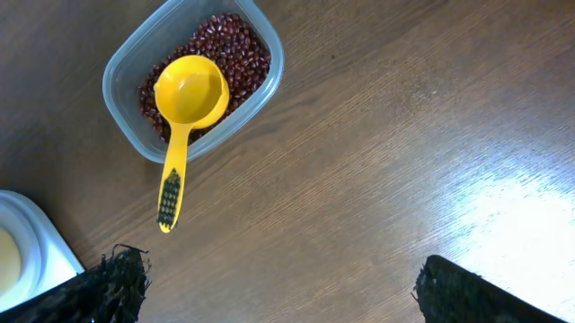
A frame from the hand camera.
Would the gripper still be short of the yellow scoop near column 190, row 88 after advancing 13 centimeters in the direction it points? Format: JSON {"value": true}
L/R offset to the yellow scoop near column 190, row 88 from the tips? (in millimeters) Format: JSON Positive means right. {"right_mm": -89}
